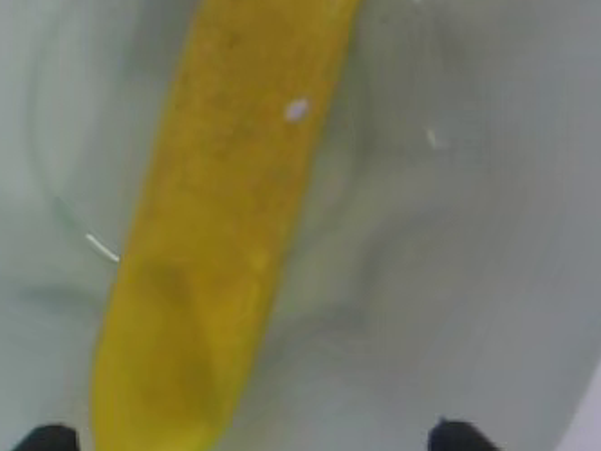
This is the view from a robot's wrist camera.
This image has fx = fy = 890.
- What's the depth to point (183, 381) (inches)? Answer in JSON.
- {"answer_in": 6.6}
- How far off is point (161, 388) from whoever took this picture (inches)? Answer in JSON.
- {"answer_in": 6.5}
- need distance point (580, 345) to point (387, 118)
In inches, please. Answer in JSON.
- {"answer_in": 3.0}
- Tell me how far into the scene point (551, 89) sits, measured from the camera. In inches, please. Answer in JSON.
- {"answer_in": 9.3}
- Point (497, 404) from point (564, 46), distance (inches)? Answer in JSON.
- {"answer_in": 3.7}
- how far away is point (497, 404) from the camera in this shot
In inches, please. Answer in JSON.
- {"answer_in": 9.1}
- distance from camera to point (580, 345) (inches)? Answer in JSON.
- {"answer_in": 9.3}
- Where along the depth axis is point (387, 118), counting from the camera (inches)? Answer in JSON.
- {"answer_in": 9.1}
